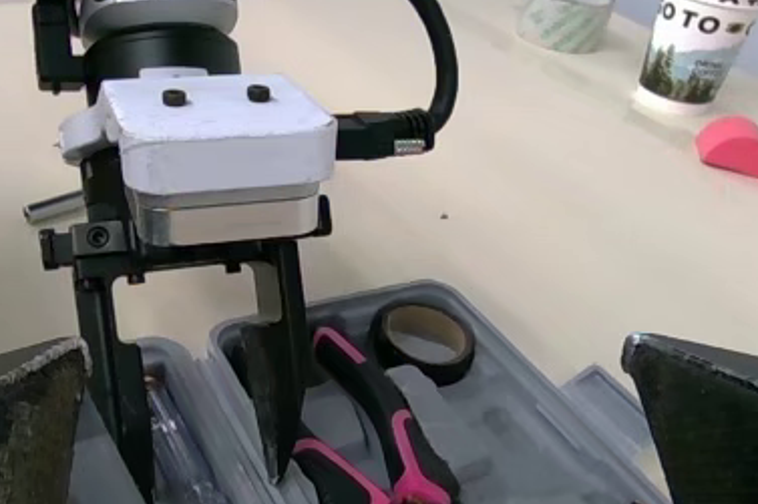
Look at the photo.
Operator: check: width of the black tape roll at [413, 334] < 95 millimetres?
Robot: Yep.
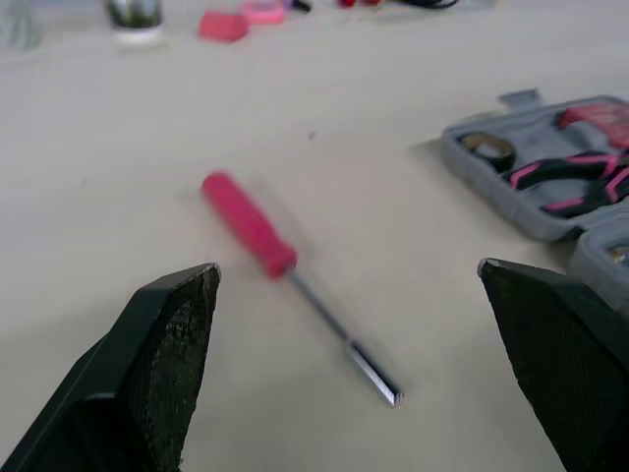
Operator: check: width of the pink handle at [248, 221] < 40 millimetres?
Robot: Yep.
